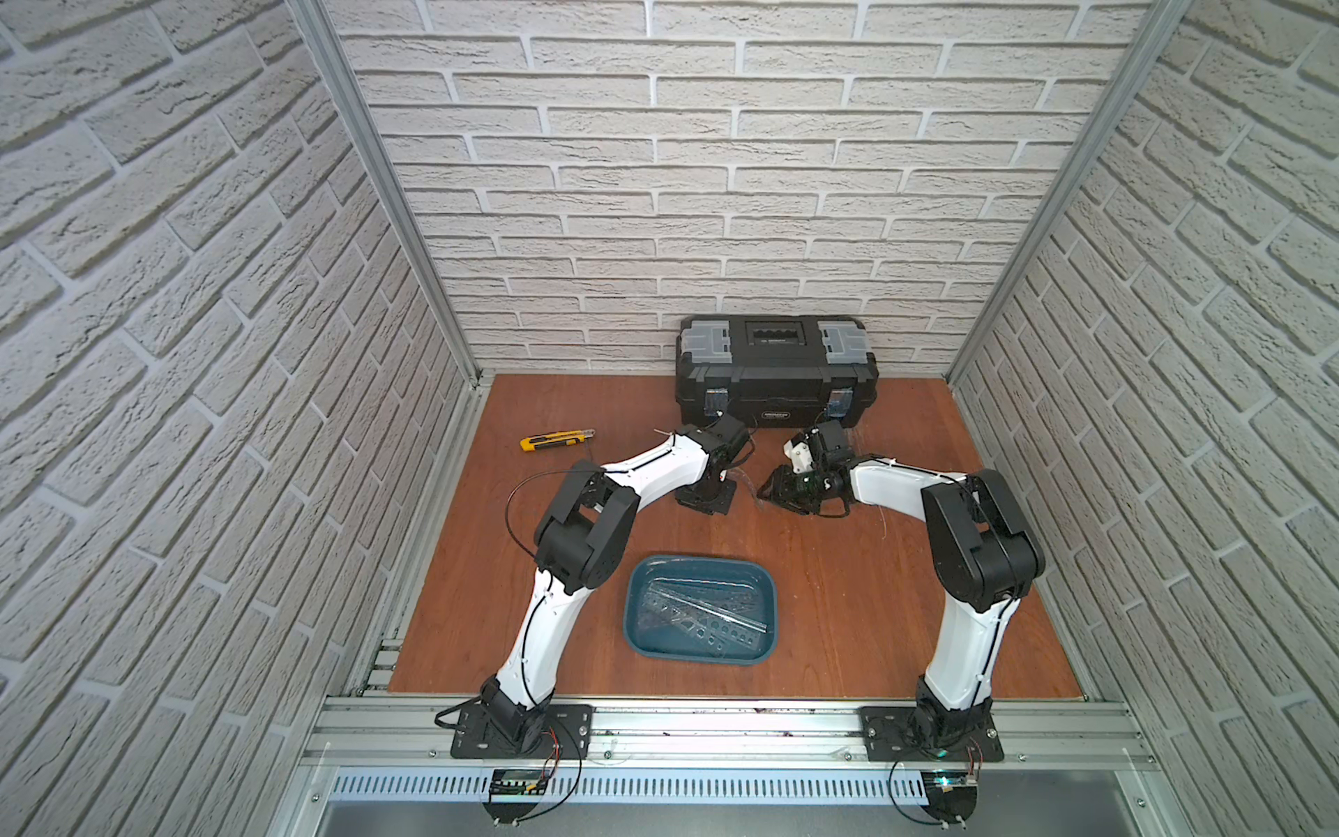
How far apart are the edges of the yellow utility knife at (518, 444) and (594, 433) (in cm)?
16.2
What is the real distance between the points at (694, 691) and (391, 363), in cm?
78.7
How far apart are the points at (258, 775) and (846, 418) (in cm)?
109.7
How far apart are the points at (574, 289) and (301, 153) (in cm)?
49.0
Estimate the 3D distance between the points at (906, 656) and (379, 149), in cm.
122.0
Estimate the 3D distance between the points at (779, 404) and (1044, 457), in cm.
50.5
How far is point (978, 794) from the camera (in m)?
0.71
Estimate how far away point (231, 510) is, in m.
0.61
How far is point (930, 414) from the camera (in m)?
1.17
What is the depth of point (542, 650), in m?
0.61
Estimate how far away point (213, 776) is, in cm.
59.3
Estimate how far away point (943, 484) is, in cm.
57.5
